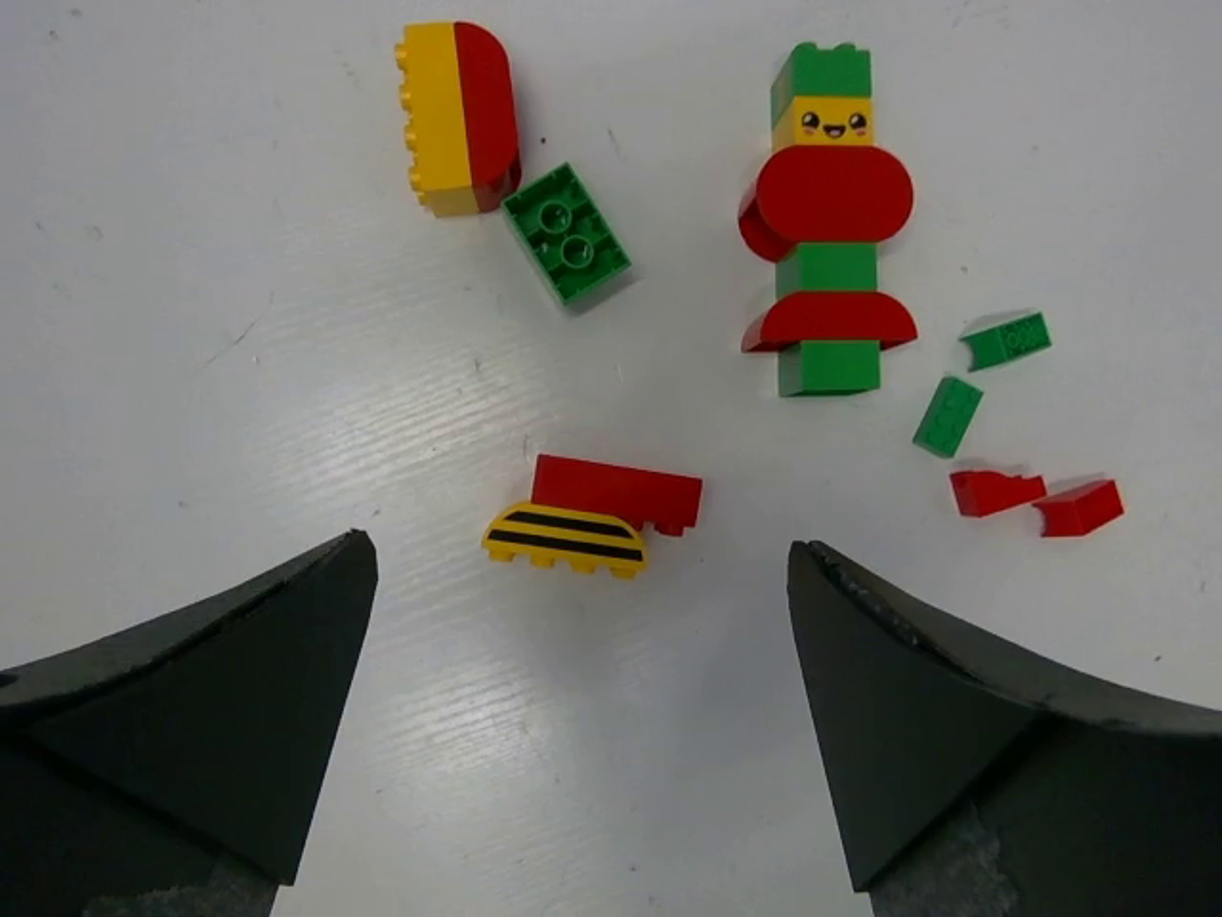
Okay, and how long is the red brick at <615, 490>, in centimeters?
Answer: I'd guess 6 centimeters.
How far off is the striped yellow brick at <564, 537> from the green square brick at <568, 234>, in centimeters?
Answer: Around 12 centimeters.
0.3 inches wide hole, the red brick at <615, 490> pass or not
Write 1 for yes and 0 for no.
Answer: 0
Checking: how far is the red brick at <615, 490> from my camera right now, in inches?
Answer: That's 11 inches.
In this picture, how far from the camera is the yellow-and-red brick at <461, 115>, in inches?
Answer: Approximately 11 inches.
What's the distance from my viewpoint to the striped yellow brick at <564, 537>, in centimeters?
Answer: 28 centimeters or so.
